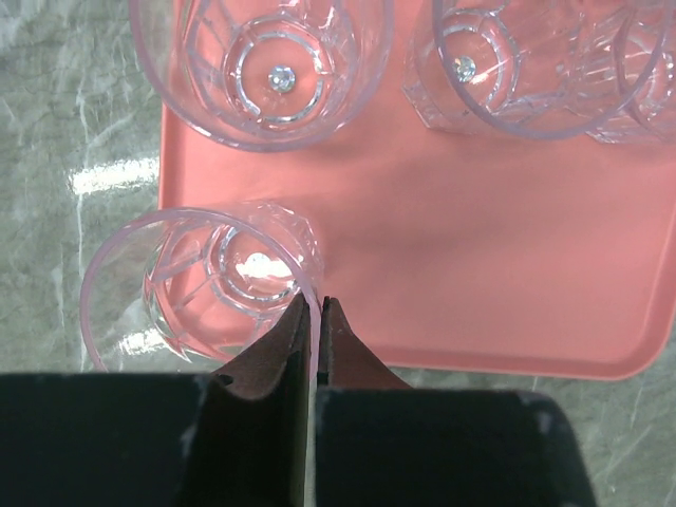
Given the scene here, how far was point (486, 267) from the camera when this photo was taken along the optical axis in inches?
9.70

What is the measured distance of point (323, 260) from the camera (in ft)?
0.781

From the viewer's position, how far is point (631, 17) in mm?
222

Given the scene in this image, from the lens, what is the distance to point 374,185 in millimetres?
232

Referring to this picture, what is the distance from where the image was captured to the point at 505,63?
0.735ft

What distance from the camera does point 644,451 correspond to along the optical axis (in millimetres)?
284

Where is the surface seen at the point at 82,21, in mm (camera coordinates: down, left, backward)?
(-119, 129, -208)

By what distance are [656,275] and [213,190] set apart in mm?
272

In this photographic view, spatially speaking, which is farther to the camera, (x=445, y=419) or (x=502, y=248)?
(x=502, y=248)

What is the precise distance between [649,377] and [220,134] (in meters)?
0.307

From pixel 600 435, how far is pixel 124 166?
346 millimetres

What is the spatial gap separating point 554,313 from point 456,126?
0.427 ft

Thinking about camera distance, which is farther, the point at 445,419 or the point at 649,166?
the point at 649,166

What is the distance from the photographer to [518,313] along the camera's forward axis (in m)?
0.253

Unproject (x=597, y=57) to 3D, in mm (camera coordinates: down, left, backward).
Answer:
(-109, -143, -225)

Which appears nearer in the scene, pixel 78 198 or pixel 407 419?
pixel 407 419

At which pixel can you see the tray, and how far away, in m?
(507, 265), 0.247 m

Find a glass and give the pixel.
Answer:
(200, 280)

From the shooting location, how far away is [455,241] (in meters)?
0.242
